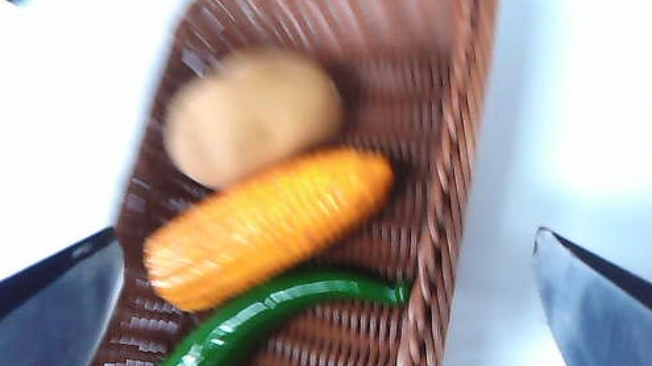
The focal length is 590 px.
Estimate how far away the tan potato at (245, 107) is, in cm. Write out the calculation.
Actual size ~ 6.1 cm
Endpoints: (224, 60), (272, 164)
Size in pixels = sqrt((272 - 224)**2 + (164 - 60)**2) = 115 px
Depth = focal length * actual size / size in pixels = 590 * 6.1 / 115 = 31.3 cm
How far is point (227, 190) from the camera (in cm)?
30.0
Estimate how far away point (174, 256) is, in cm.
29.4
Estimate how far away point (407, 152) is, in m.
0.30
